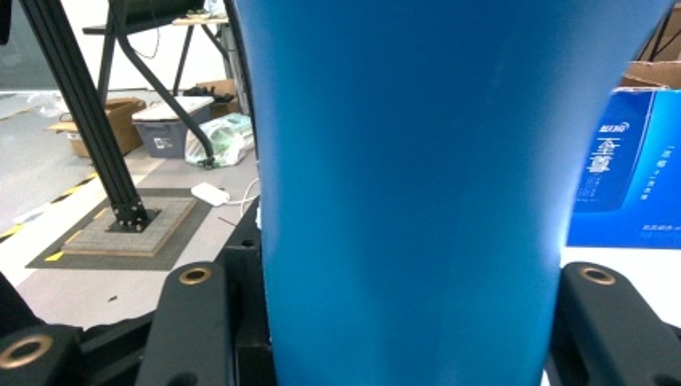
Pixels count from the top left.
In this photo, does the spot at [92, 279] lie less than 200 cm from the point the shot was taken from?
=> yes
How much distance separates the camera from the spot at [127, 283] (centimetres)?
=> About 132.0 cm from the camera.
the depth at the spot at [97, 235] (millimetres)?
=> 1562 mm from the camera.
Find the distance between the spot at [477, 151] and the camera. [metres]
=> Looks like 0.043 m.
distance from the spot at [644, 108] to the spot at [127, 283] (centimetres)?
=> Somewhere around 153.8 cm.
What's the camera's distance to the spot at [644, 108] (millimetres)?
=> Somewhere near 281 mm.
